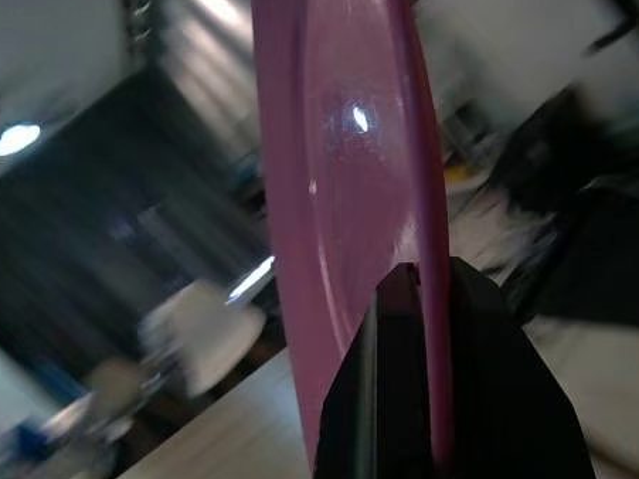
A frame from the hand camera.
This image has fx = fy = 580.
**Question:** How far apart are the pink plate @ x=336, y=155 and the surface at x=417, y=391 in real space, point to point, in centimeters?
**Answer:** roughly 11.0 centimeters

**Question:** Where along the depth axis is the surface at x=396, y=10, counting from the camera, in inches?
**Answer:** roughly 2.9 inches

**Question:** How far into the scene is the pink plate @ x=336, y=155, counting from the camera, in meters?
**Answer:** roughly 0.171 meters

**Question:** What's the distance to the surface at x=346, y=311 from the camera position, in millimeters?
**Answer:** roughly 176 millimeters

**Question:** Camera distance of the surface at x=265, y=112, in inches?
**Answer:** roughly 7.9 inches

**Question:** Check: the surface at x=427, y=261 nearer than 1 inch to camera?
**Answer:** nope

